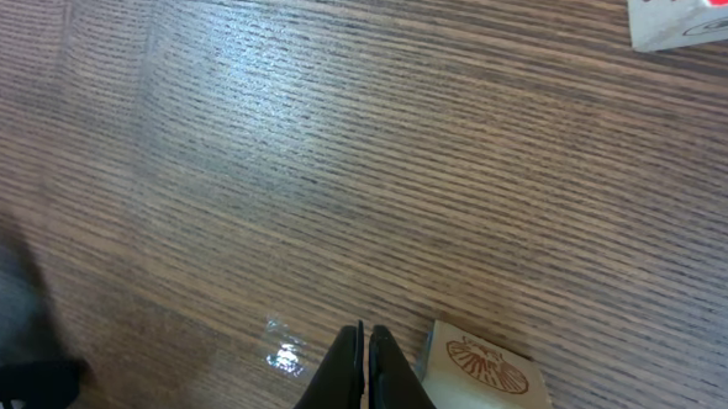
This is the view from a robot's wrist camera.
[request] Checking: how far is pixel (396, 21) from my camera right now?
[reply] 4.3 in
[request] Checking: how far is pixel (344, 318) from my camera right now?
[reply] 4.9 in
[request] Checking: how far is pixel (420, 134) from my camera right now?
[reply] 4.4 in
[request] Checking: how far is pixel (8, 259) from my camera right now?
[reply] 6.3 in
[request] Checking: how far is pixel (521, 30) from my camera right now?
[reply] 4.0 in
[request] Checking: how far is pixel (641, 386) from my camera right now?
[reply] 4.2 in
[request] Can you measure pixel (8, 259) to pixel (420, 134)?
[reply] 6.7 in
